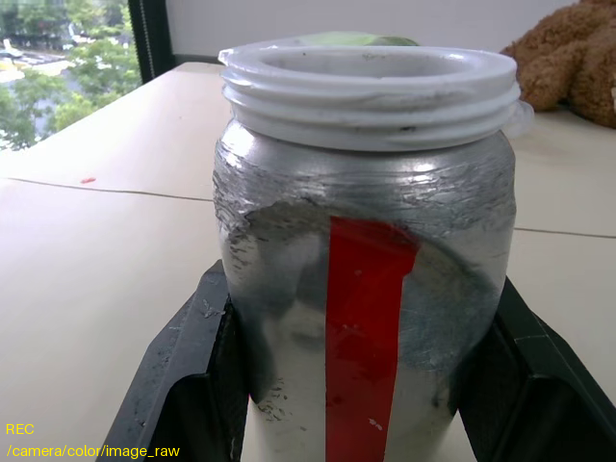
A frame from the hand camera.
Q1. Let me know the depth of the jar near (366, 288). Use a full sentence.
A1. The jar near (366, 288) has a depth from the camera of 5.6cm.

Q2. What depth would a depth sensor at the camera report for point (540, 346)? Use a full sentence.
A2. As far as I can tell, point (540, 346) is 6.0cm from the camera.

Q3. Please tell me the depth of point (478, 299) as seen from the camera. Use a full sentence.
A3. As far as I can tell, point (478, 299) is 6.0cm from the camera.

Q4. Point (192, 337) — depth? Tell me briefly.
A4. The distance between the lens and point (192, 337) is 6.3cm.

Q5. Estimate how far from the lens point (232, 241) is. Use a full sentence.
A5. Relative to the camera, point (232, 241) sits at a depth of 6.2cm.

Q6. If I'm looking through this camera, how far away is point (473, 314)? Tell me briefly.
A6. The camera is separated from point (473, 314) by 6.0cm.

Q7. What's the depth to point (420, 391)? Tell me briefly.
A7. From the viewpoint of this photo, point (420, 391) is 6.4cm away.

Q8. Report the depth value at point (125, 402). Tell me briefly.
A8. In this image, the depth of point (125, 402) is roughly 5.7cm.

